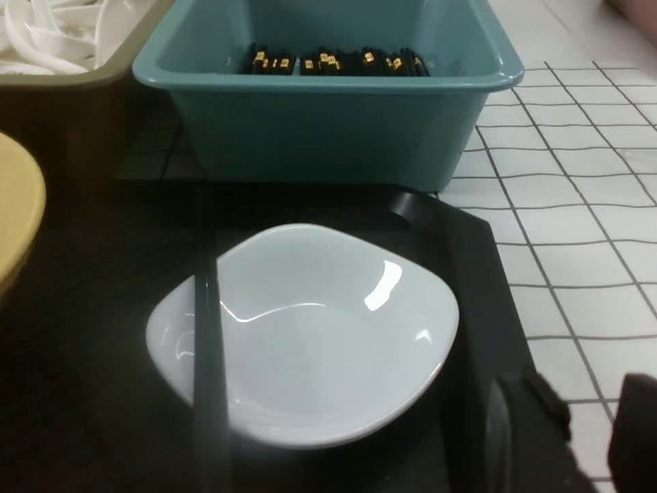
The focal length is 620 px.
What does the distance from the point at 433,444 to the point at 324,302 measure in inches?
3.54

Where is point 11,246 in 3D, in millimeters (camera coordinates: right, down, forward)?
(-129, 0, 258)

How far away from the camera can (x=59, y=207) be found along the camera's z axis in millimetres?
398

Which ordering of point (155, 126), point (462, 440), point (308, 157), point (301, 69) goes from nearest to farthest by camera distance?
point (462, 440), point (308, 157), point (155, 126), point (301, 69)

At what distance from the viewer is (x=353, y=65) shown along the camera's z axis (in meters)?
0.574

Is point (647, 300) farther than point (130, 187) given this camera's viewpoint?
No

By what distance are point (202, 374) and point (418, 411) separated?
9.6 centimetres

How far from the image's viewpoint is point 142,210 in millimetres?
397

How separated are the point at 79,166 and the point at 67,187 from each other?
1.5 cm

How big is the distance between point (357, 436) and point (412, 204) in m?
0.185

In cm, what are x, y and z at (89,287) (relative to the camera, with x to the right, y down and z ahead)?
(-12.9, 2.2, 34.1)

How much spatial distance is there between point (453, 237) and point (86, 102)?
22.4cm

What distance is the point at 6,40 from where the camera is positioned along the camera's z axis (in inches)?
17.83

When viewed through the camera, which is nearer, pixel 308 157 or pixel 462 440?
pixel 462 440

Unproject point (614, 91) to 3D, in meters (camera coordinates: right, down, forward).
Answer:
(0.260, -0.141, 0.564)

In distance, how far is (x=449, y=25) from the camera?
0.520m

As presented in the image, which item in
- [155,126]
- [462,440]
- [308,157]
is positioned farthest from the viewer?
[155,126]

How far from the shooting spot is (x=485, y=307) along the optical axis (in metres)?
0.285

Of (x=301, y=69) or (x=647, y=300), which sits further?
(x=301, y=69)

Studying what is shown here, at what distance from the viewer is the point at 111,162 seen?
421mm

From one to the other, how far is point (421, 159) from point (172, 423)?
0.224m

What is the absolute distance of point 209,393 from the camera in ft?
0.805

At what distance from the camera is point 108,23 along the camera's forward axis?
45.9 centimetres
